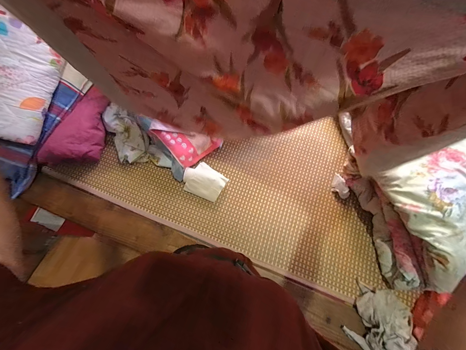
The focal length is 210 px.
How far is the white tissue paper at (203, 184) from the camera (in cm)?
75.7
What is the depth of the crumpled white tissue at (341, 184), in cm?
74.7
